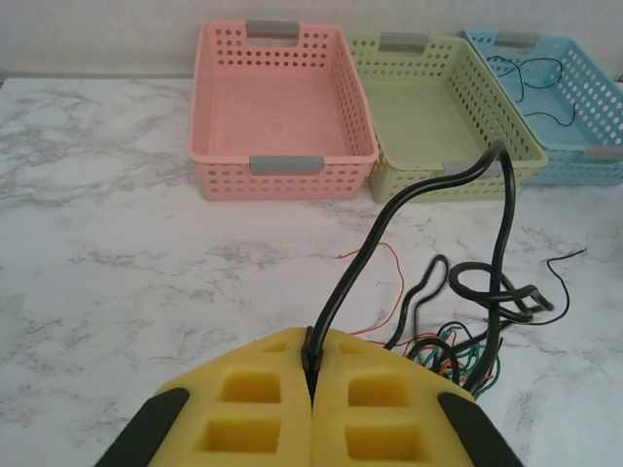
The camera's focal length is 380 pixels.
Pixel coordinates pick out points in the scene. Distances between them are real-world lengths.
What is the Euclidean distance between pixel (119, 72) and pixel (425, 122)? ~49.8 centimetres
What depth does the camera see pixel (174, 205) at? 45.5 centimetres.
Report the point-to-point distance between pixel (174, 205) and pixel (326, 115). The distance is about 26.7 centimetres.
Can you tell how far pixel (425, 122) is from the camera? Its depth is about 60.1 centimetres.
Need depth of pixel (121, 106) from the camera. Roughly 54.7 centimetres.
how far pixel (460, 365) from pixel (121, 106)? Looks like 55.5 centimetres.
